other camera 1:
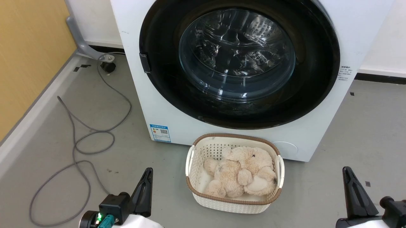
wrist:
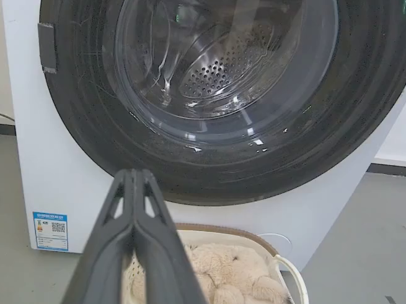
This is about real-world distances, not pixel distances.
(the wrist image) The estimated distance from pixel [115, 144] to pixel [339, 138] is 34.0 centimetres.
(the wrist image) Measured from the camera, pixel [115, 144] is 46.4 centimetres away.
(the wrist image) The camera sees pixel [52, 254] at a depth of 63.4 centimetres.
